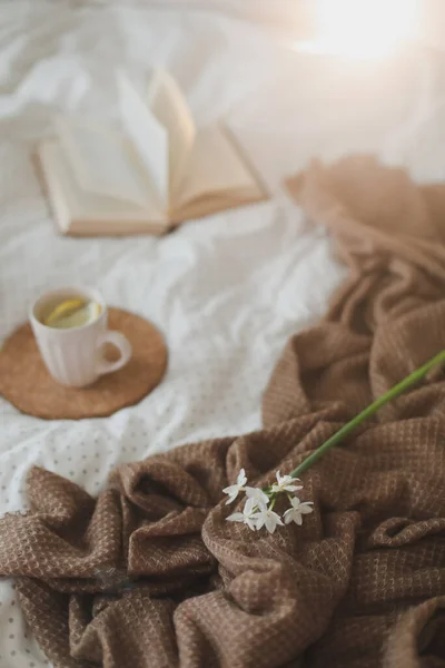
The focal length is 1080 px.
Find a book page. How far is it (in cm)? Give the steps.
Position in the image: (146, 137)
Edges: (120, 72), (167, 207)
Span in the image = √((167 - 120)² + (207 - 72)²) = 143 px
True span ≈ 17.0 cm
Distance = focal length × true span / span in the image = 1080 × 17.0 / 143 = 128.4 cm
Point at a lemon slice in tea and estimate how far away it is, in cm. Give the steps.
Position in the image: (72, 314)
Edges: (45, 322), (99, 307)
Span in the image = √((99 - 45)² + (322 - 307)²) = 56 px
True span ≈ 5.4 cm
Distance = focal length × true span / span in the image = 1080 × 5.4 / 56 = 104.1 cm
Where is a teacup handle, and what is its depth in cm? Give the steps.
Position in the image: (121, 349)
Edges: (104, 374), (119, 332)
Span in the image = √((119 - 104)² + (374 - 332)²) = 45 px
True span ≈ 4.4 cm
Distance = focal length × true span / span in the image = 1080 × 4.4 / 45 = 105.6 cm
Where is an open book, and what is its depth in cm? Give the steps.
Position in the image: (142, 166)
Edges: (42, 175), (245, 159)
Span in the image = √((245 - 42)² + (175 - 159)²) = 204 px
True span ≈ 24.3 cm
Distance = focal length × true span / span in the image = 1080 × 24.3 / 204 = 128.6 cm
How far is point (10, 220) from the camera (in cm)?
123.5
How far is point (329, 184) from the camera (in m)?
1.28
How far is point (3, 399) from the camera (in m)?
1.04
